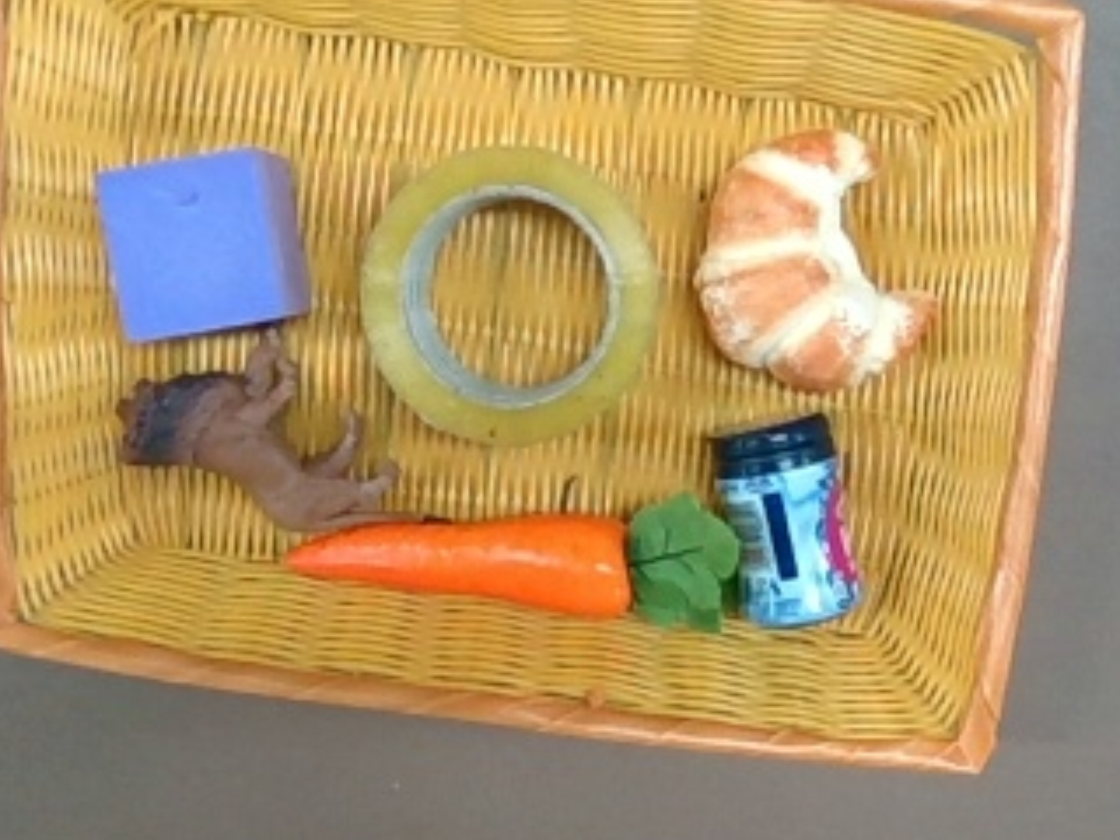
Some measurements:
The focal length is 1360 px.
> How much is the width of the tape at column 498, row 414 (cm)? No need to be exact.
11 centimeters
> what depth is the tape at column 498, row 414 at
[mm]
519 millimeters
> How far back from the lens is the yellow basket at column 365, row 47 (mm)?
521 millimeters
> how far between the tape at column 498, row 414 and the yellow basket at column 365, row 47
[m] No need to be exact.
0.15 meters
